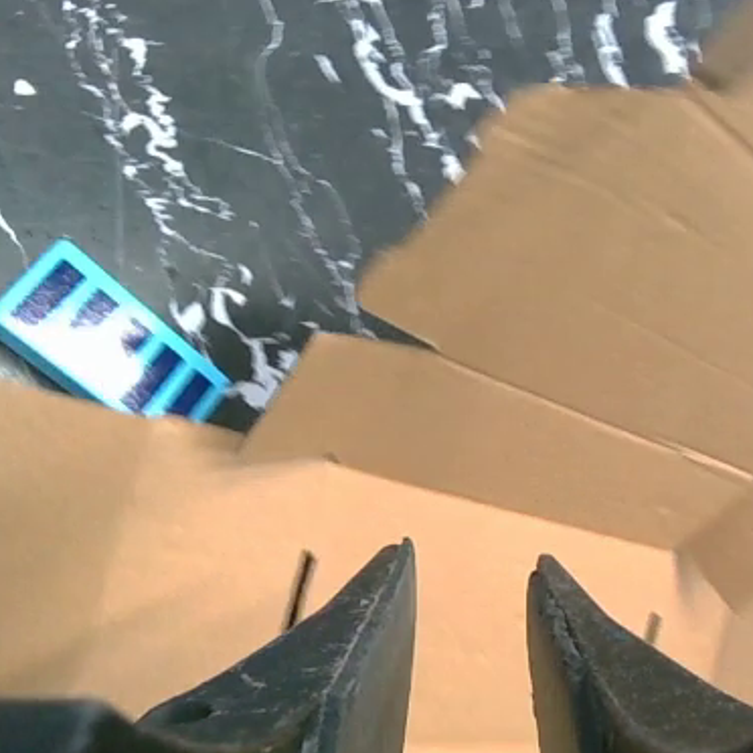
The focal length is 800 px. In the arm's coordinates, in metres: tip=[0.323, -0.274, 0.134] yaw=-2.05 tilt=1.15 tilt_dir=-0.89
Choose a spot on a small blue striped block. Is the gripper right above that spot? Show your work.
Small blue striped block: pixel (67, 316)
Going straight down, the gripper lands at: (224, 567)
Error right in the image: about -0.047 m
Error up in the image: about 0.065 m
Image right, in the arm's axes = (cos(yaw), sin(yaw)) = (cos(-2.05), sin(-2.05)) = (-0.461, -0.887)
Image up, in the arm's axes = (-sin(yaw), cos(yaw)) = (0.887, -0.461)
Move = error right * image right + error up * image up = -0.047 * (-0.461, -0.887) + 0.065 * (0.887, -0.461) = (0.079, 0.012) m
Target = tip + move = (0.323, -0.274) + (0.079, 0.012) = (0.402, -0.262) m
Length of the move = sqrt(0.079^2 + 0.012^2) = 0.080 m
Lined up (within 0.02 m)? 0.080 >= 0.02, so no
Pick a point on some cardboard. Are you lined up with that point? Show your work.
Cardboard: pixel (664, 286)
Going straight down, the gripper lands at: (224, 567)
Error right in the image: about 0.079 m
Error up in the image: about 0.078 m
Image right, in the arm's axes = (cos(yaw), sin(yaw)) = (cos(-2.05), sin(-2.05)) = (-0.461, -0.887)
Image up, in the arm's axes = (-sin(yaw), cos(yaw)) = (0.887, -0.461)
Move = error right * image right + error up * image up = 0.079 * (-0.461, -0.887) + 0.078 * (0.887, -0.461) = (0.033, -0.106) m
Target = tip + move = (0.323, -0.274) + (0.033, -0.106) = (0.356, -0.380) m
Length of the move = sqrt(0.033^2 + (-0.106)^2) = 0.111 m
Lined up (within 0.02 m)? 0.111 >= 0.02, so no
